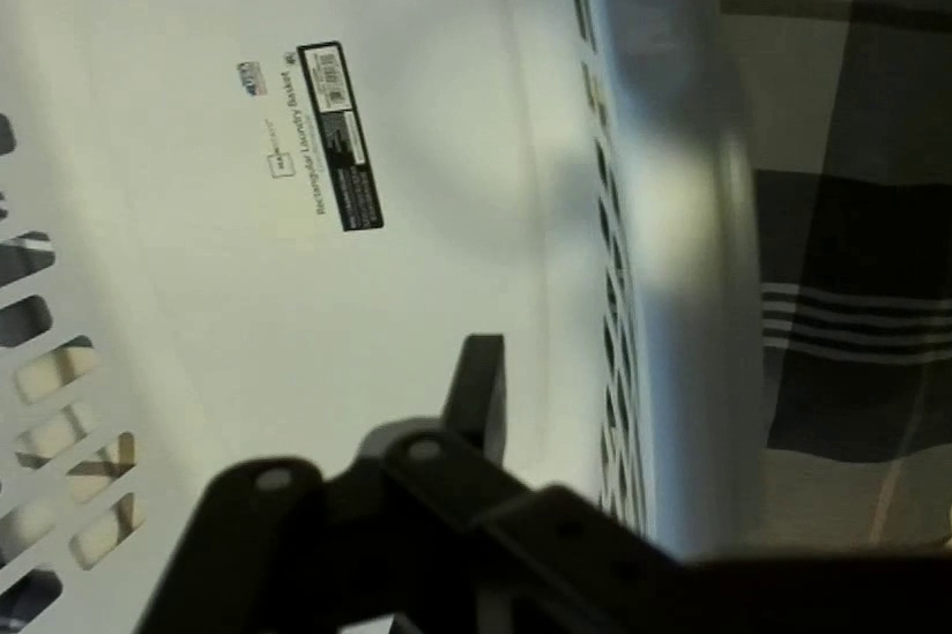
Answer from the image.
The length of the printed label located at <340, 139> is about 84 mm.
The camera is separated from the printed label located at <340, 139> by 440 mm.
